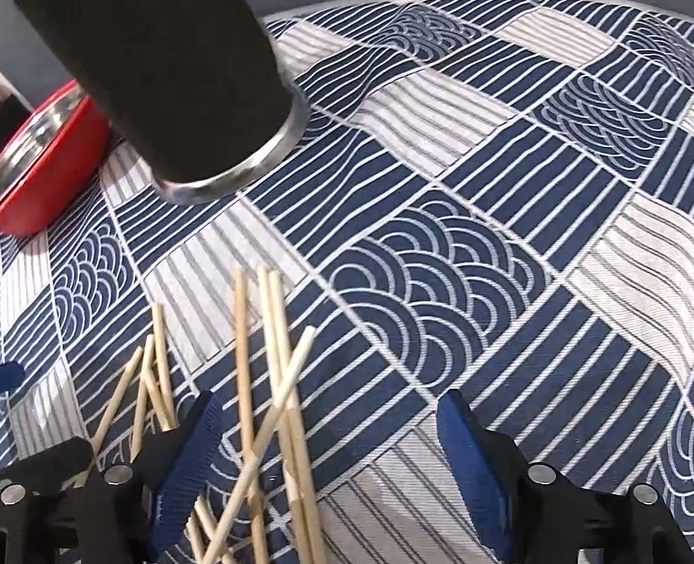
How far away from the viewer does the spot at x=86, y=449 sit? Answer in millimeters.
The spot at x=86, y=449 sits about 136 mm away.
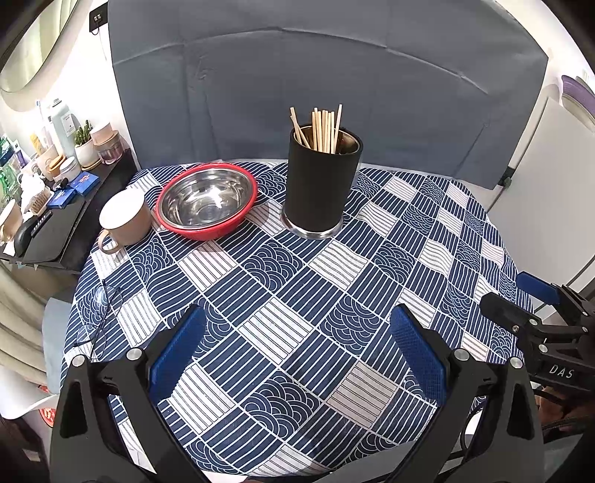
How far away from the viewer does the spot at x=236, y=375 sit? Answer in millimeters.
The spot at x=236, y=375 sits about 248 mm away.
